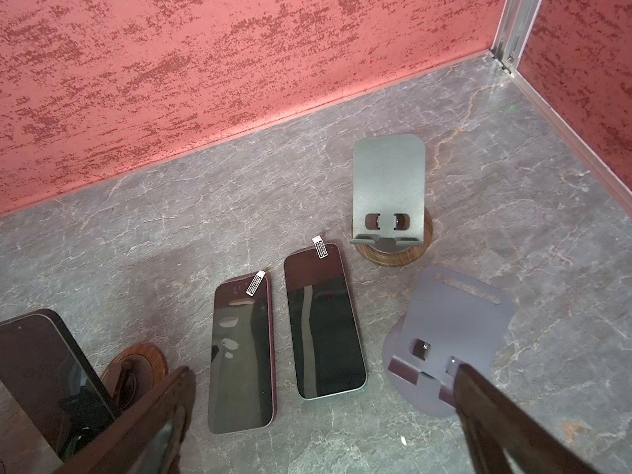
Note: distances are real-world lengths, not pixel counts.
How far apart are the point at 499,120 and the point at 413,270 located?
0.769 feet

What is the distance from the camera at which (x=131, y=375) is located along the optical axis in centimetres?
31.0

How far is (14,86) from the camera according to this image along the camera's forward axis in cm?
38.5

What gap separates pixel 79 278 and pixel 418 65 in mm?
636

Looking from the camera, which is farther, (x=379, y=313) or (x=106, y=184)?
(x=106, y=184)

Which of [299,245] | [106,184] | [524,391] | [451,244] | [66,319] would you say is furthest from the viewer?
[106,184]

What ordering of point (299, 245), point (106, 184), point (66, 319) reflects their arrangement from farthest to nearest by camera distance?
point (106, 184) > point (66, 319) > point (299, 245)

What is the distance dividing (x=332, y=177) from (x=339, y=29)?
0.207m

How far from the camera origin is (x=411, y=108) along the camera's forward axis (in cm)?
40.0

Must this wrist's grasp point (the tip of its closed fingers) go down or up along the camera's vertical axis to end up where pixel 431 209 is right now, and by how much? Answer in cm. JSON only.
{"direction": "up", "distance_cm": 7.9}

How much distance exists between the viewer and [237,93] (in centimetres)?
44.3

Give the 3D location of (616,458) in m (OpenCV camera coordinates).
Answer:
(0.221, 0.152, 0.197)

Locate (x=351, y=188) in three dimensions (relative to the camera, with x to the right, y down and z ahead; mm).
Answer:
(49, -63, 364)

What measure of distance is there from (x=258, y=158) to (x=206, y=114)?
0.130 metres

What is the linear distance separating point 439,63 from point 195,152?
0.453 meters

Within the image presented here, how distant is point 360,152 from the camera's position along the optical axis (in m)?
0.263

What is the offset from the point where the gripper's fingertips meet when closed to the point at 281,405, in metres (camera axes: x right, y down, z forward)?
(-0.034, 0.109, 0.174)

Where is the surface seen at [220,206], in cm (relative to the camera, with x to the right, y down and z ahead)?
(-14.6, -4.4, 41.0)

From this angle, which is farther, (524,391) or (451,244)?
(451,244)

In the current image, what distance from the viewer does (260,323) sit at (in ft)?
0.994

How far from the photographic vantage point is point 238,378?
284mm

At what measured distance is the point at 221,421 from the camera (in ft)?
0.889

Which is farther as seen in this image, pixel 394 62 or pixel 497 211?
pixel 394 62

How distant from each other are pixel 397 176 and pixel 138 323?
14.26 inches

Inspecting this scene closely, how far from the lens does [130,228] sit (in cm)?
43.8

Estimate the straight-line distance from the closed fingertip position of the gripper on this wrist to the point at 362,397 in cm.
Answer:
19.0

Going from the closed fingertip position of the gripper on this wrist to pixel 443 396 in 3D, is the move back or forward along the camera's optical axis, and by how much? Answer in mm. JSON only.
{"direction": "forward", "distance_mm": 92}
